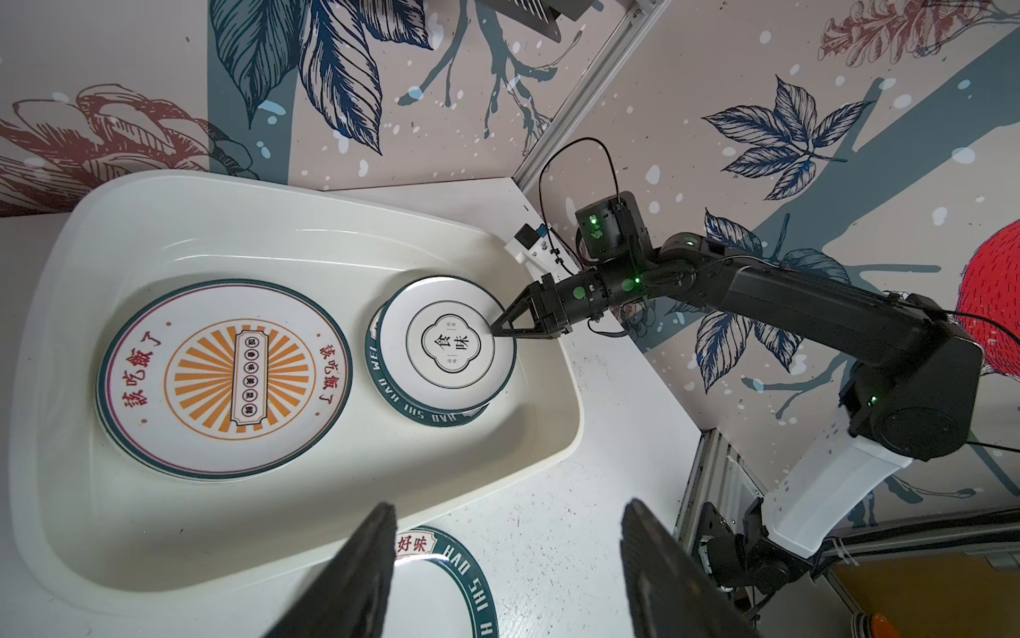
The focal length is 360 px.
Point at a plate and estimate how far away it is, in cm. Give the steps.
Location: (224, 382)
Edge pixels: (223, 279), (223, 478)
Apparent size = 478 - 279 = 199 px
Physical size ≈ 17.4 cm
Distance = focal length · physical size / apparent size = 360 · 17.4 / 199 = 31.5 cm
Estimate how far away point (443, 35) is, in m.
0.479
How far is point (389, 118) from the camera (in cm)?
52.6
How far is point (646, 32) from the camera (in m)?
0.676
